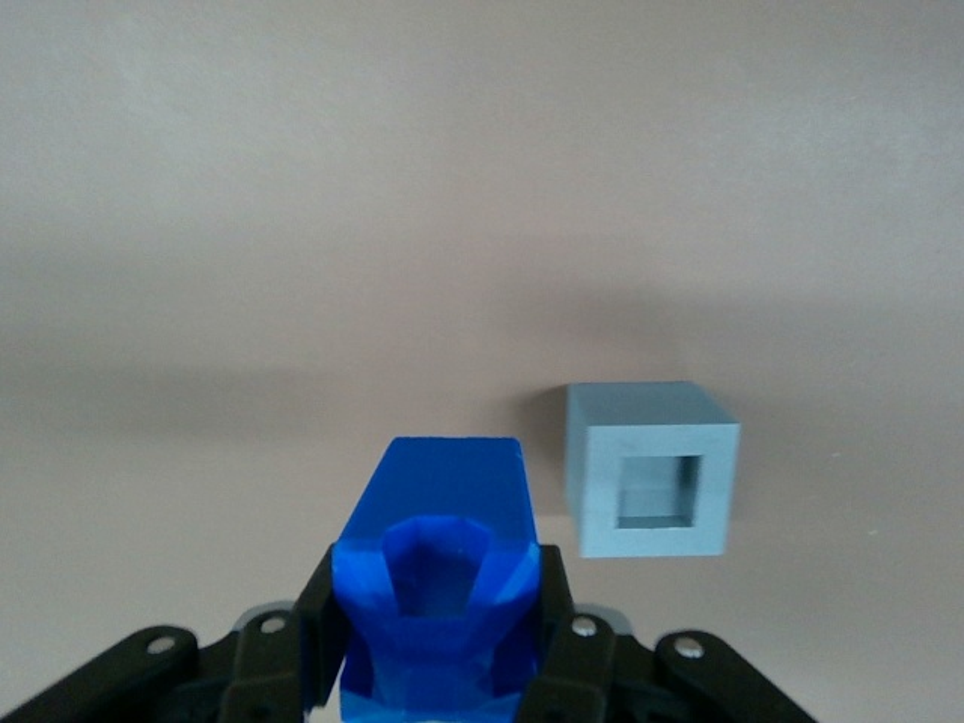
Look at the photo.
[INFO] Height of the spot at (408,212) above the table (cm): 0.0
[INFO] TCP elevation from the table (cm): 25.9
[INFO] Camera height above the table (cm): 39.3
